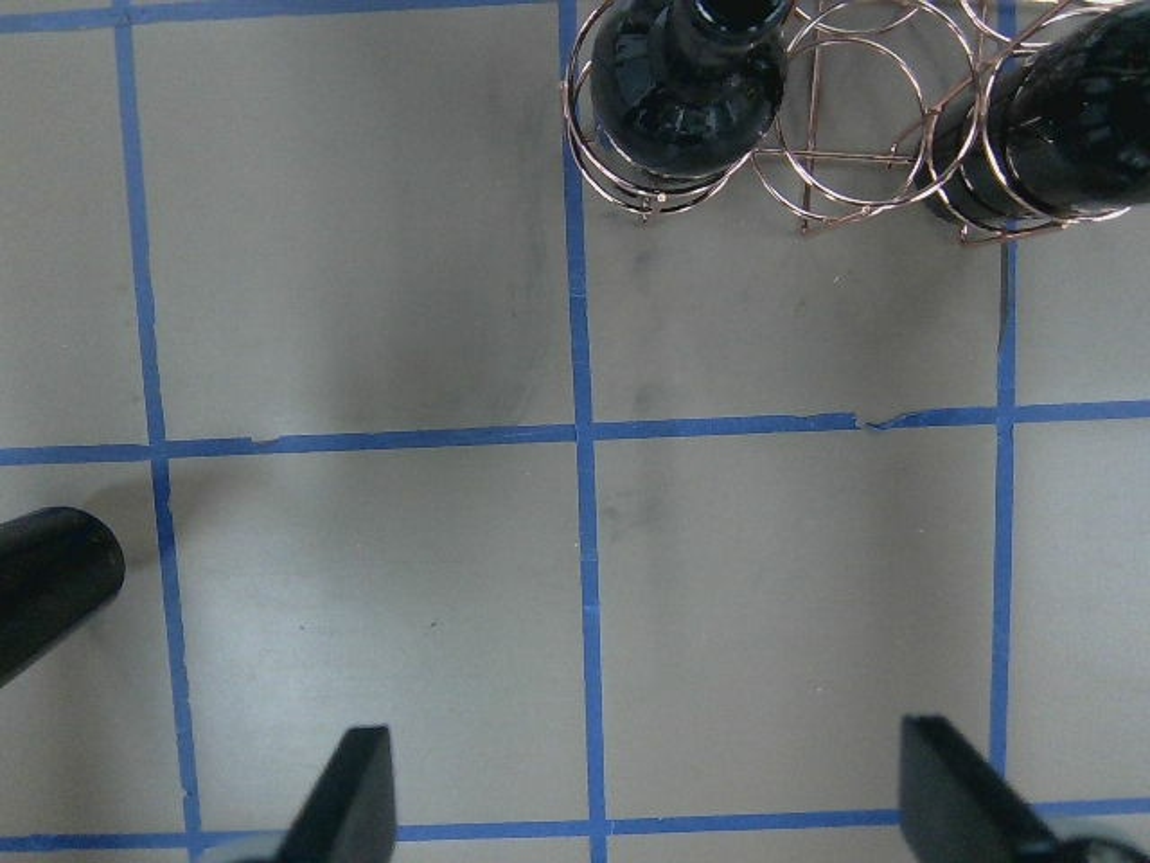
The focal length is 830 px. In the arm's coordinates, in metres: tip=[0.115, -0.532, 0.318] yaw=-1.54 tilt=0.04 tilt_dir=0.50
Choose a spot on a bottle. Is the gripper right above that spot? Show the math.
Bottle: pixel (689, 72)
Spot straight below the gripper: (613, 503)
Offset right in the picture: about 0.023 m
Offset up in the picture: about 0.167 m
Picture right, in the arm's axes = (cos(yaw), sin(yaw)) = (cos(-1.54), sin(-1.54)) = (0.031, -1.000)
Picture up, in the arm's axes = (-sin(yaw), cos(yaw)) = (1.000, 0.031)
Move = offset right * picture right + offset up * picture up = 0.023 * (0.031, -1.000) + 0.167 * (1.000, 0.031) = (0.168, -0.018) m
Goal = tip + move = (0.115, -0.532) + (0.168, -0.018) = (0.283, -0.550) m
Length of the move = sqrt(0.168^2 + (-0.018)^2) = 0.169 m
Lined up (within 0.02 m)? 0.169 >= 0.02, so no
